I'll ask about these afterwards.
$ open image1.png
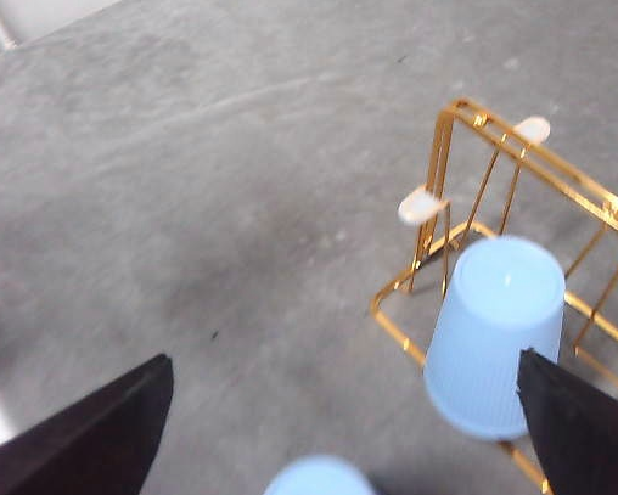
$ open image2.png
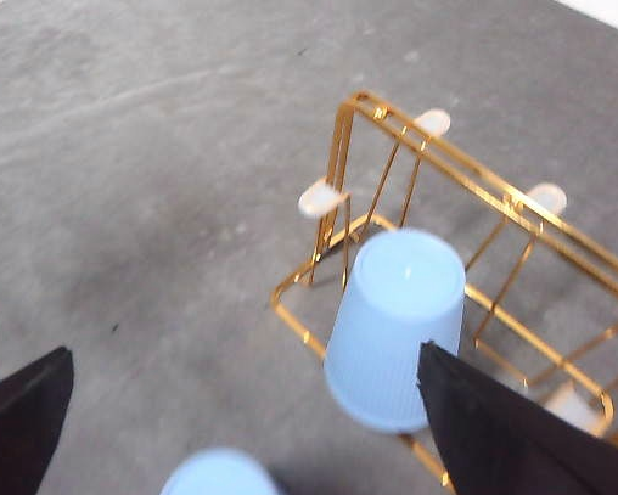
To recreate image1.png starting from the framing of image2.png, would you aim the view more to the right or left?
left
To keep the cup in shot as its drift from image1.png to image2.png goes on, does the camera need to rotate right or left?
left
